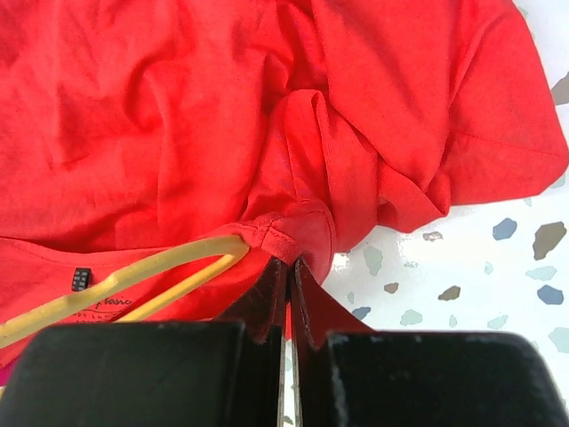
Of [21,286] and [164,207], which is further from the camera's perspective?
[21,286]

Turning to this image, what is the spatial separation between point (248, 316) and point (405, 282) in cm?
18.3

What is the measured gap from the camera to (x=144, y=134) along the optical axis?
0.795 ft

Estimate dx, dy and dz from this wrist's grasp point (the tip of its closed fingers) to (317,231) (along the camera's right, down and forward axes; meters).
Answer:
(0.014, -0.012, 0.024)

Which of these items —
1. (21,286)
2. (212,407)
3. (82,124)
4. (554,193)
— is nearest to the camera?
(212,407)

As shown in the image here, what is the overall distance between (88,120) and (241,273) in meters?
0.151

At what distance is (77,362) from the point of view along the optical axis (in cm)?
3.1

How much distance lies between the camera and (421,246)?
9.19 inches

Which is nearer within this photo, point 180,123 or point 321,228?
point 321,228

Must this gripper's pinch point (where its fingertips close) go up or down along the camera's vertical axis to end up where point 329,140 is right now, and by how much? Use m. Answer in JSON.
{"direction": "up", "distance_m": 0.061}

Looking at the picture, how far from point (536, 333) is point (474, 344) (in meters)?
0.249

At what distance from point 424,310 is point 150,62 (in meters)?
0.238

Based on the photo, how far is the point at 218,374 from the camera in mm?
31

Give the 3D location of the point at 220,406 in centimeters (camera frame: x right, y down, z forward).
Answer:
(-0.6, 1.6, 3.1)

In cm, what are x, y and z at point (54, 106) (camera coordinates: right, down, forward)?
(-15.5, -7.4, 22.6)

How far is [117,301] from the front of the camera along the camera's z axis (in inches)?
9.49

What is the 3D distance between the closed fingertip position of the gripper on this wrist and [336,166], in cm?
7.1

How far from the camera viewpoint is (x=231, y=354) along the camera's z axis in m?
0.034

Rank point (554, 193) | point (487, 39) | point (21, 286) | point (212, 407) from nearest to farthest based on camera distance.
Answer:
point (212, 407), point (487, 39), point (554, 193), point (21, 286)

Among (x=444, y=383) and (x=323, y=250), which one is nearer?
(x=444, y=383)

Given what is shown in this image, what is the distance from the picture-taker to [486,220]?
222 mm

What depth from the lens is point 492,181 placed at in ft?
0.627

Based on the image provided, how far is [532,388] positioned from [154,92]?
0.231 metres

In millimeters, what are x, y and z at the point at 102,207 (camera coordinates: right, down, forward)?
(-140, -8, 258)

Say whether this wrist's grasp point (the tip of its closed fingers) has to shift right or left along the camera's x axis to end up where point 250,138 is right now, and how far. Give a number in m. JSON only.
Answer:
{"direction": "left", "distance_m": 0.022}

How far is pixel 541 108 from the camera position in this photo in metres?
0.173

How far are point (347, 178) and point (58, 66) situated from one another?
0.188 m
